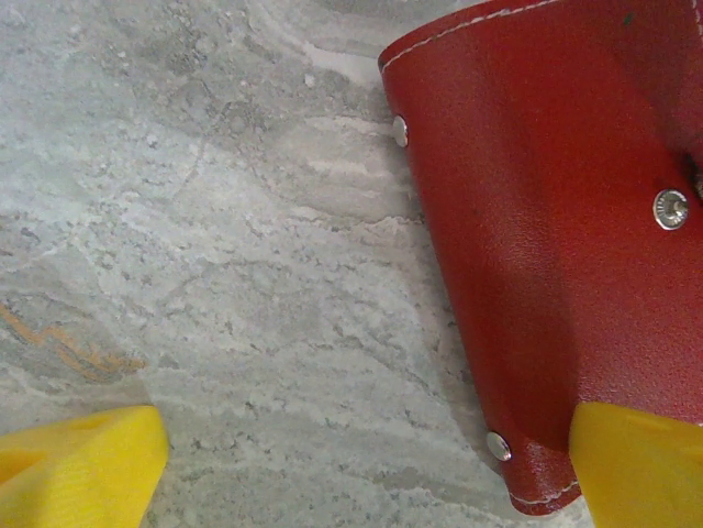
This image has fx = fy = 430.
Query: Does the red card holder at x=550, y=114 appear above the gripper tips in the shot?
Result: Yes.
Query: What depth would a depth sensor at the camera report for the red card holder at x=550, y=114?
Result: 9 centimetres.
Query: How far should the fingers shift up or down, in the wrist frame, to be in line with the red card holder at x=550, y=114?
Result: Up 6 centimetres.
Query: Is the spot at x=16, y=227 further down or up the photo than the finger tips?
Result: Up.
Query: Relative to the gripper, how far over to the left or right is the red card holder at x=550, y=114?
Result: Right 4 centimetres.
